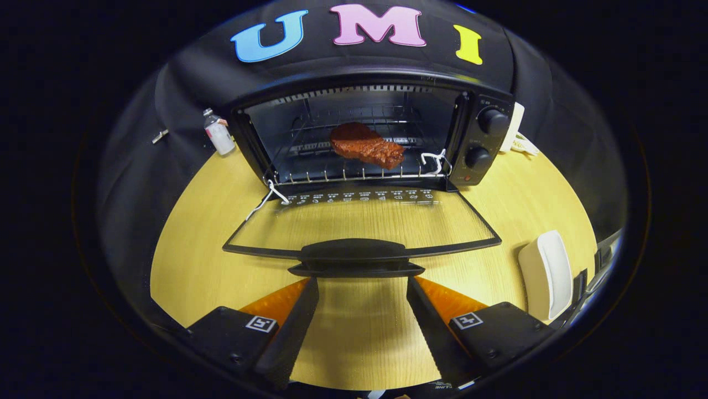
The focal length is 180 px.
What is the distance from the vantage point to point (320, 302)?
175 millimetres

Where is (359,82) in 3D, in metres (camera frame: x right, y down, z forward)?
(0.000, -0.125, 0.123)

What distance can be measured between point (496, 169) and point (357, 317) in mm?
411

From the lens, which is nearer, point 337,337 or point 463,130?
point 337,337

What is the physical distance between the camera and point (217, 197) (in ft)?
1.046

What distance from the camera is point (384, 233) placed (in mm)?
231

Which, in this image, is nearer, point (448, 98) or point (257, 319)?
point (257, 319)

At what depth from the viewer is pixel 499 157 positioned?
342mm

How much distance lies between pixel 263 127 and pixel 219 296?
0.281m

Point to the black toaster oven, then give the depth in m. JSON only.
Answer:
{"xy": [475, 138], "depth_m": 0.170}

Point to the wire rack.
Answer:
(354,174)

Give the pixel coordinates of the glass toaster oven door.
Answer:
[363, 221]

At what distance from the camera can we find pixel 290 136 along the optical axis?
284mm

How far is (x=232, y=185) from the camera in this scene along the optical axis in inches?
13.23

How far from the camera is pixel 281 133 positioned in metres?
0.248

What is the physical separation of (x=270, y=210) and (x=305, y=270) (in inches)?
6.64

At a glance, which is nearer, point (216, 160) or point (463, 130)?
point (463, 130)

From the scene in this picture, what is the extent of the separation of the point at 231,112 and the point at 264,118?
6.0 cm

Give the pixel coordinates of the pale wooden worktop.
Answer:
(193,244)

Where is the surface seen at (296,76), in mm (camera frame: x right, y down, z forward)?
(-57, -135, 114)

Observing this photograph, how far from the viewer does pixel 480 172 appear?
207 millimetres
